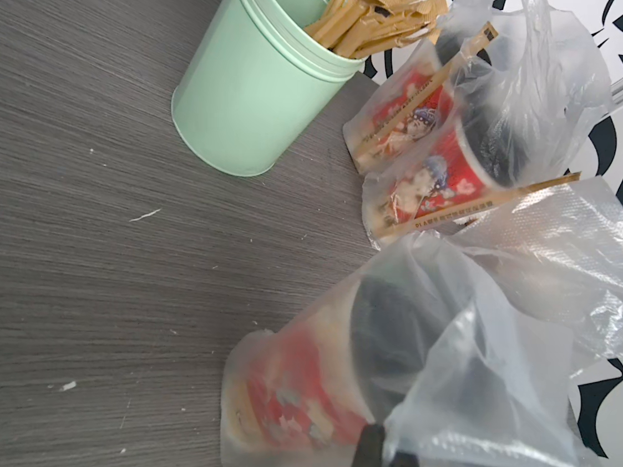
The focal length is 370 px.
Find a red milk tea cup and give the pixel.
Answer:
(295, 396)

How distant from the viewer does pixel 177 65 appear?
0.38 m

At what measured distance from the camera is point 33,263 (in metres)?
0.26

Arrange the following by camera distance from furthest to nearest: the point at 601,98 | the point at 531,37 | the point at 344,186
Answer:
1. the point at 344,186
2. the point at 601,98
3. the point at 531,37

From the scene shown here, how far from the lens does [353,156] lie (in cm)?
45.8

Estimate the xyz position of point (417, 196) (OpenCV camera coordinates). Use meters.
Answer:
(0.112, -0.036, 0.374)

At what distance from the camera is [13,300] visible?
243 millimetres

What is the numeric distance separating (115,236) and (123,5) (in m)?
0.22

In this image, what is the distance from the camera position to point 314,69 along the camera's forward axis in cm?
26.7

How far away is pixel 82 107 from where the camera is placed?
0.31 metres

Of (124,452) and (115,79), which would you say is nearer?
(124,452)

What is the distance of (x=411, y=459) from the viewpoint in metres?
0.08

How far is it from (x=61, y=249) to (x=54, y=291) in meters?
0.03

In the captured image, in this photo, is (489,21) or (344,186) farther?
(344,186)

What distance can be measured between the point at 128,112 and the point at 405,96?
0.26 metres

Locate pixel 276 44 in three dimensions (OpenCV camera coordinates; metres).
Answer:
(-0.020, -0.117, 0.257)

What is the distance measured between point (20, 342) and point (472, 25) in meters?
0.40

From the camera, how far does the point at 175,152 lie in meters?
0.34
